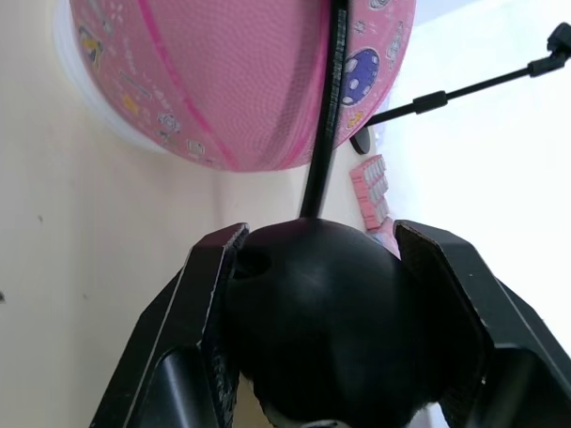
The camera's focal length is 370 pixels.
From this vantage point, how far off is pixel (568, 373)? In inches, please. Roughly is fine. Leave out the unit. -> 2
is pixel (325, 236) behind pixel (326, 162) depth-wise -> No.
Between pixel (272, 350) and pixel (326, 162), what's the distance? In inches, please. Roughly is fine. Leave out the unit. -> 2
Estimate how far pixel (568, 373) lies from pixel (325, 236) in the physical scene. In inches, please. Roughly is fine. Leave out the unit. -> 2
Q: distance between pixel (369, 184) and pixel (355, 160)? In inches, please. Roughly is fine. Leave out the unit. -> 2
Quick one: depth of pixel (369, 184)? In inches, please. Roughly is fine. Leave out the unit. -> 23
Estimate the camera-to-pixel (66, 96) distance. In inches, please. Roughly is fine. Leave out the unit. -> 8
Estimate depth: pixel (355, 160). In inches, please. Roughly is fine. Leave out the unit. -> 24
